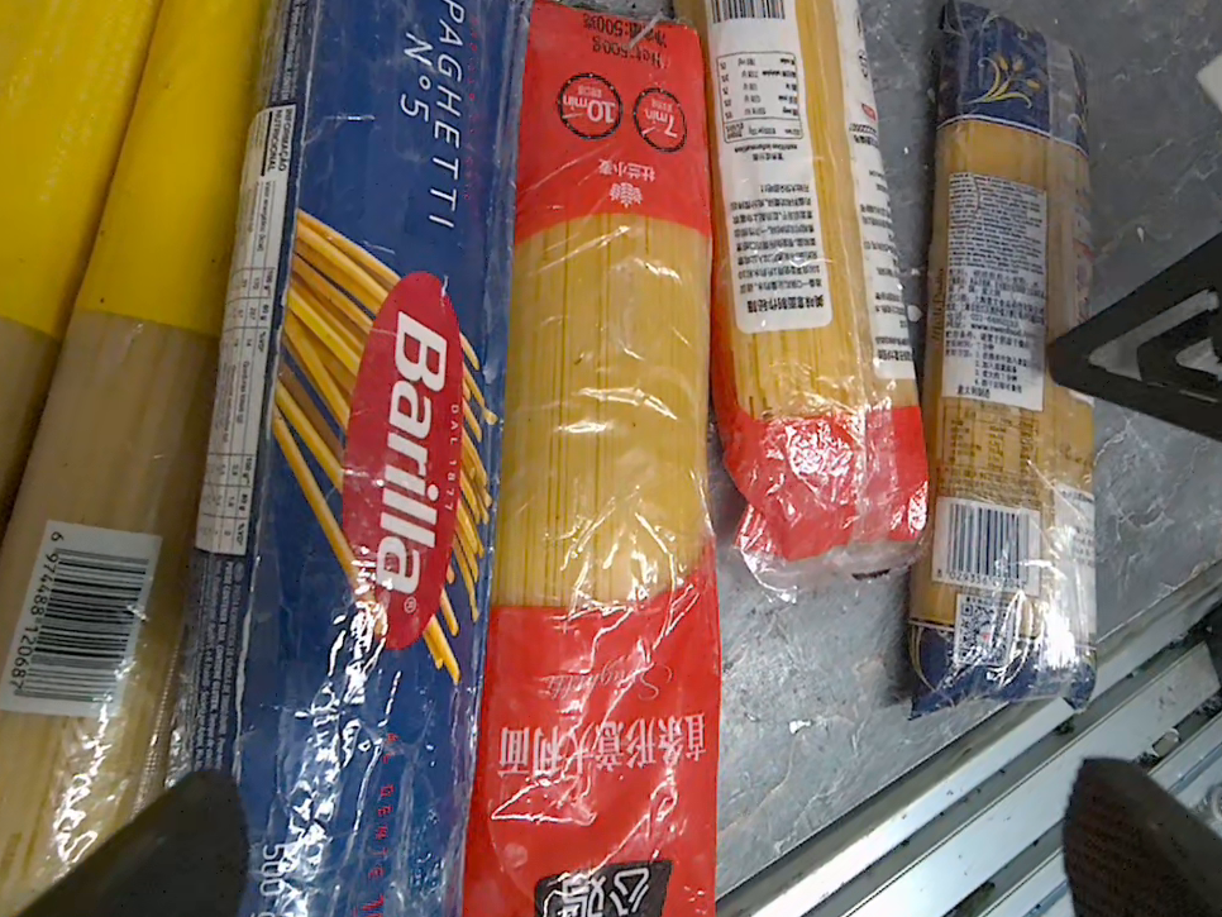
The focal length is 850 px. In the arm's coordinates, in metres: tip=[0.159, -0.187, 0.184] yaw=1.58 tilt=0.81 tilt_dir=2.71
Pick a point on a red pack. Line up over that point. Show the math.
Red pack: pixel (598, 732)
Spot straight below the gripper: (439, 692)
Offset right in the picture ≈ 0.049 m
Offset up in the picture ≈ -0.014 m
Picture right, in the arm's axes = (cos(yaw), sin(yaw)) = (cos(1.58), sin(1.58)) = (-0.009, 1.000)
Picture up, in the arm's axes = (-sin(yaw), cos(yaw)) = (-1.000, -0.009)
Move = offset right × picture right + offset up × picture up = 0.049 × (-0.009, 1.000) + (-0.014) × (-1.000, -0.009) = (0.014, 0.049) m
Target = tip + move = (0.159, -0.187) + (0.014, 0.049) = (0.173, -0.138) m
Length of the move = √(0.014² + 0.049²) = 0.051 m
Lined up already (within 0.02 m)? 0.051 ≥ 0.02, so no
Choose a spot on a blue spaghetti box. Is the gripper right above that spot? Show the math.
Blue spaghetti box: pixel (353, 448)
Spot straight below the gripper: (439, 692)
Offset right in the picture ≈ -0.025 m
Offset up in the picture ≈ 0.052 m
Picture right, in the arm's axes = (cos(yaw), sin(yaw)) = (cos(1.58), sin(1.58)) = (-0.009, 1.000)
Picture up, in the arm's axes = (-sin(yaw), cos(yaw)) = (-1.000, -0.009)
Move = offset right × picture right + offset up × picture up = -0.025 × (-0.009, 1.000) + 0.052 × (-1.000, -0.009) = (-0.052, -0.025) m
Target = tip + move = (0.159, -0.187) + (-0.052, -0.025) = (0.107, -0.212) m
Length of the move = √((-0.052)² + (-0.025)²) = 0.058 m
Lined up (within 0.02 m)? 0.058 ≥ 0.02, so no
